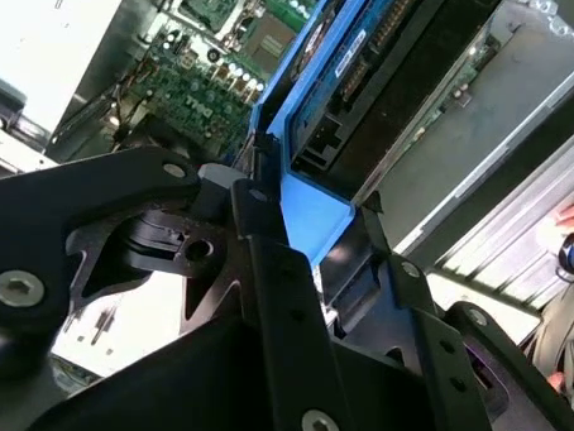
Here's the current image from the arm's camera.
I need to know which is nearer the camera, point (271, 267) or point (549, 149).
point (271, 267)
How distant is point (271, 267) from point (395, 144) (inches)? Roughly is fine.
around 3 inches
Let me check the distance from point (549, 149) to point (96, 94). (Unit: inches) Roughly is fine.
around 13 inches
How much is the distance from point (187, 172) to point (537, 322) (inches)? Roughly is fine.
around 23 inches
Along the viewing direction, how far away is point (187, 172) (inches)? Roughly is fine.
around 4 inches
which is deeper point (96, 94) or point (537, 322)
point (537, 322)
